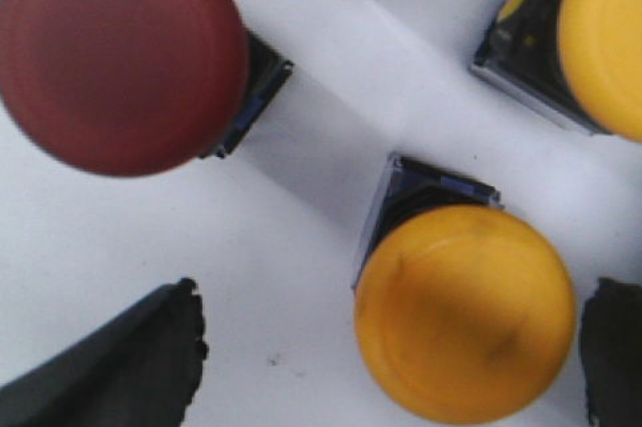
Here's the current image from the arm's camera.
The yellow button located at [466, 298] stays put; if you carried the red button located at [120, 49] there, would you move it right or left across the image? -> Right
In the image, should the yellow button located at [466, 298] move up or down to reach the red button located at [120, 49]? -> Up
Is the yellow button located at [466, 298] less wide than 5 cm? -> Yep
